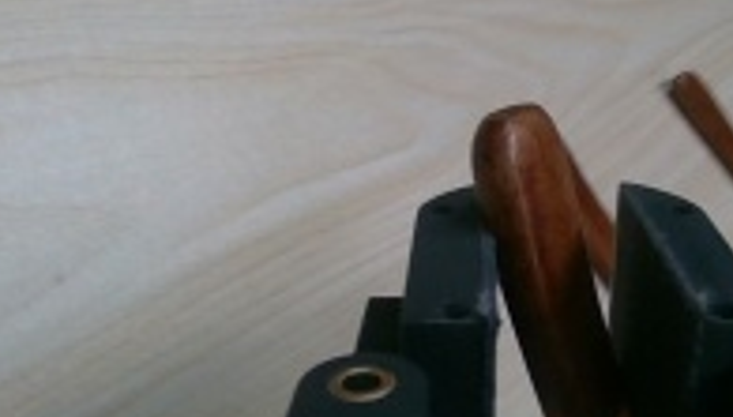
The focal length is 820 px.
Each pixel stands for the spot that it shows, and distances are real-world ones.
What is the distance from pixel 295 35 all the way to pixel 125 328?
0.279 ft

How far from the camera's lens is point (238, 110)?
16.9cm

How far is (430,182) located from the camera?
185 mm

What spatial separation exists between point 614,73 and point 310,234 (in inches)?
5.74

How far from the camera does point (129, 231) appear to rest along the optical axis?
0.463ft

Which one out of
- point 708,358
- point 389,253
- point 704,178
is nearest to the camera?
point 708,358

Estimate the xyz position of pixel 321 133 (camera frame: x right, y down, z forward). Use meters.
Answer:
(-0.009, -0.016, 0.177)

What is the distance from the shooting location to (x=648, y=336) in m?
0.084

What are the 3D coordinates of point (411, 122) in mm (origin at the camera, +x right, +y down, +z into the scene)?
(11, -20, 193)

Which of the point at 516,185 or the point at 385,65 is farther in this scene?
the point at 385,65

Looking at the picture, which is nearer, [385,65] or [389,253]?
[389,253]

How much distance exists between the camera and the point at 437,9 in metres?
0.227

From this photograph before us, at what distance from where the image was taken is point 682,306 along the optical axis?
0.244ft

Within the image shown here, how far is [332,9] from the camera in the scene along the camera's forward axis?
202 mm

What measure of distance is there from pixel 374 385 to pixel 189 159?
0.094 meters

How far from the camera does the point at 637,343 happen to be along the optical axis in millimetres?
88

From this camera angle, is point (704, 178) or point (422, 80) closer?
point (422, 80)

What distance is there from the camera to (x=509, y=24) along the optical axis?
0.796ft

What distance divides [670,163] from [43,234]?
184 millimetres

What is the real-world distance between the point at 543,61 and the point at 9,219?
0.521 feet

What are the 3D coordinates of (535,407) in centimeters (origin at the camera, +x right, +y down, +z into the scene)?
(3.4, 4.0, 16.2)

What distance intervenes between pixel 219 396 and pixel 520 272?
2.42 inches

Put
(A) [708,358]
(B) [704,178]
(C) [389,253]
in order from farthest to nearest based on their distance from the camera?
(B) [704,178], (C) [389,253], (A) [708,358]
